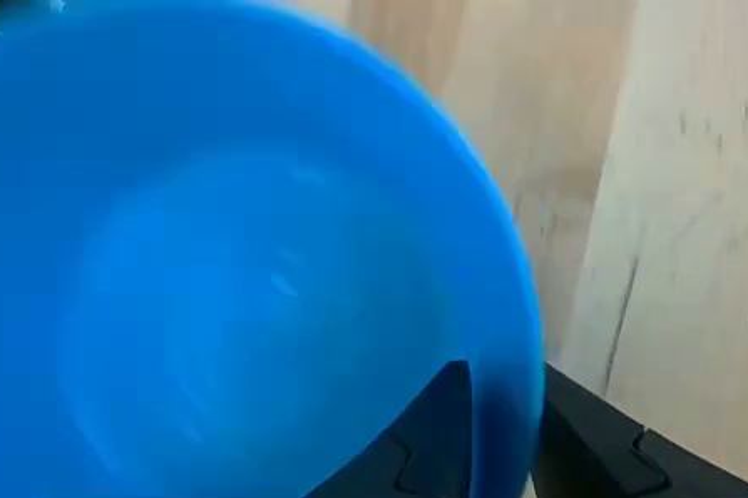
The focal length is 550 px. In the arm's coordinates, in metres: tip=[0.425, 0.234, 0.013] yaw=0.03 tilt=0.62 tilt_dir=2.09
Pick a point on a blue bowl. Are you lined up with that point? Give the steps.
Blue bowl: pixel (221, 249)
Going straight down, the gripper lands at: (507, 391)
Gap right in the picture ≈ -0.070 m
Gap up in the picture ≈ 0.034 m
Picture right, in the arm's axes = (cos(yaw), sin(yaw)) = (cos(0.03), sin(0.03)) = (1.000, 0.030)
Picture up, in the arm's axes = (-sin(yaw), cos(yaw)) = (-0.030, 1.000)
Move = gap right * picture right + gap up * picture up = -0.070 * (1.000, 0.030) + 0.034 * (-0.030, 1.000) = (-0.071, 0.032) m
Goal = tip + move = (0.425, 0.234) + (-0.071, 0.032) = (0.354, 0.266) m
Length of the move = sqrt((-0.071)^2 + 0.032^2) = 0.078 m
Lined up (within 0.02 m)? 0.078 >= 0.02, so no
